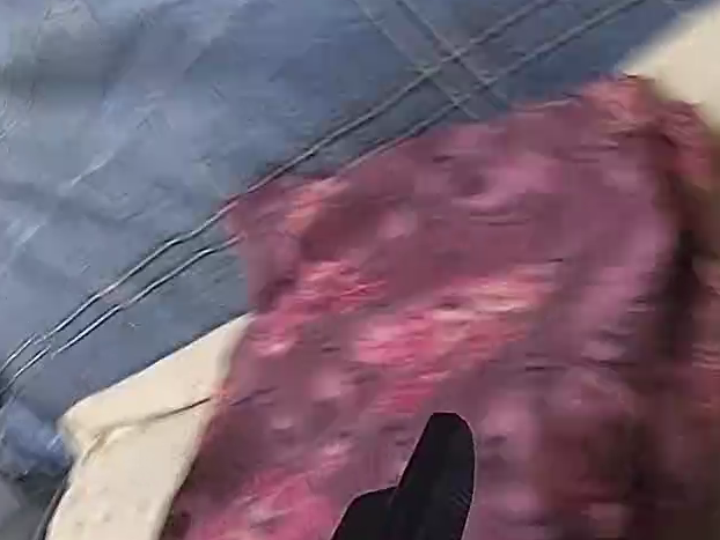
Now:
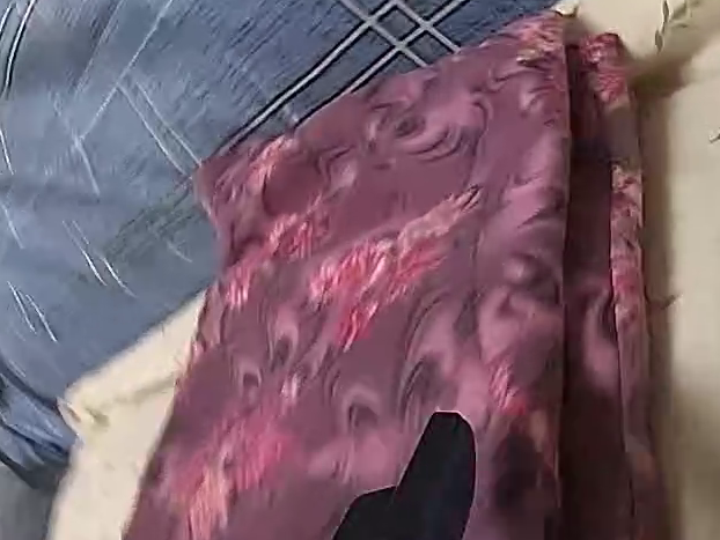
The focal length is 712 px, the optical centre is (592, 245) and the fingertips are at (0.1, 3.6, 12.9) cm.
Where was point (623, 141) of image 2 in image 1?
[712, 225]
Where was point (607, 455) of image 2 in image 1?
out of view
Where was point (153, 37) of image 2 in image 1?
[196, 59]
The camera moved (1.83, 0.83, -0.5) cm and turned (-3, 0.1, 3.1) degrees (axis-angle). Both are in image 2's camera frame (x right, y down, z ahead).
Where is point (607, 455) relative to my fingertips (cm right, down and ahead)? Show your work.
In image 1: out of view, so can't triangulate
Depth ≈ 13.0 cm
Right of the camera ≈ 0.3 cm
Down from the camera ≈ 4.0 cm
From the fingertips = (right, down, depth) − fingertips = (0.3, 4.0, 13.0) − (0.1, 3.6, 12.9) = (0.2, 0.4, 0.1) cm
Would closing now pinch that exact spot? yes
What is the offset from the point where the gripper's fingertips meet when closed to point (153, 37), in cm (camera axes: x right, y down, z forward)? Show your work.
In image 1: (196, 59)
Lens distortion: too large to triangulate
Depth ≈ 23.1 cm
Right of the camera ≈ -17.2 cm
Down from the camera ≈ -8.1 cm
From the fingertips = (right, down, depth) − fingertips = (-17.2, -8.1, 23.1) − (0.1, 3.6, 12.9) = (-17.3, -11.7, 10.2) cm
Would closing now pinch that exact spot? no
